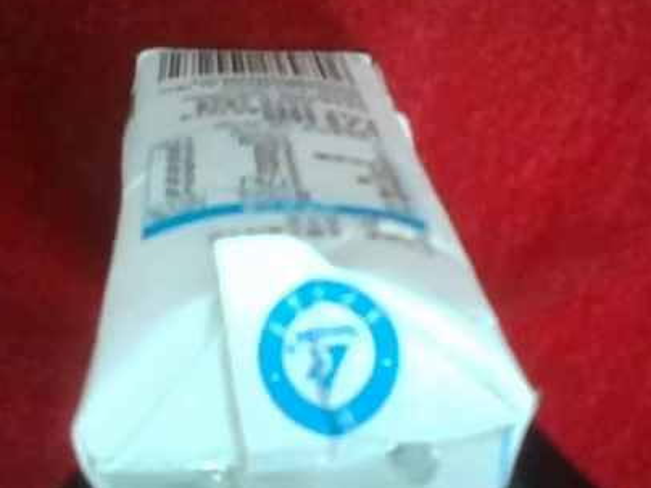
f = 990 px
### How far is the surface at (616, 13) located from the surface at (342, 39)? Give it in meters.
About 0.053 m

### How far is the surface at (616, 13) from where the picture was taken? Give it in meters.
About 0.188 m

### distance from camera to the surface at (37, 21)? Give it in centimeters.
About 17.8 cm

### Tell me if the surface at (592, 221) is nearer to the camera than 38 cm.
Yes

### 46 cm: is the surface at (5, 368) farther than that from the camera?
No

